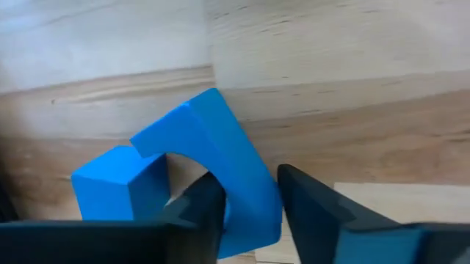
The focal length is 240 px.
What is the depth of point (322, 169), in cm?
10.0
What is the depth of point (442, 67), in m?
0.077
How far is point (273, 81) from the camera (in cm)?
9.3
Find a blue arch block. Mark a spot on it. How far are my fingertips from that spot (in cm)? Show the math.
Where the fingertips would meet: at (258, 175), depth ~ 11.0 cm
Blue arch block: at (198, 132), depth ~ 8.2 cm
Forward = object depth - fingertip depth = 8.2 - 11.0 = -2.8 cm
Right of the fingertips ~ -2.3 cm
Down from the fingertips ~ -2.0 cm
Total distance = sqrt(forward**2 + right**2 + down**2) = sqrt((-2.8)**2 + (-2.3)**2 + (-2.0)**2) = 4.1 cm
